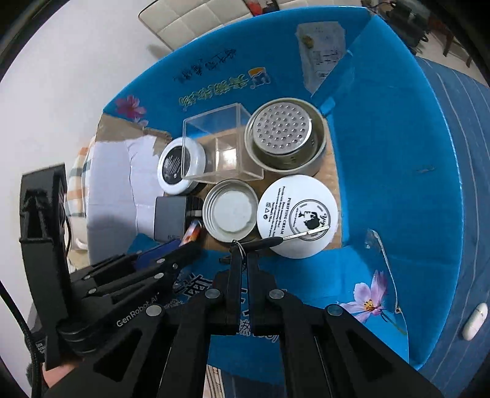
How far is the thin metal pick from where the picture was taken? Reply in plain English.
Looks like 13.7 centimeters.
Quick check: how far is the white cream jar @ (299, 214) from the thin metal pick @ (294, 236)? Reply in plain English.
Just about 1.7 centimeters.
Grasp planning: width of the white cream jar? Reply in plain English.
Just about 5.5 centimeters.
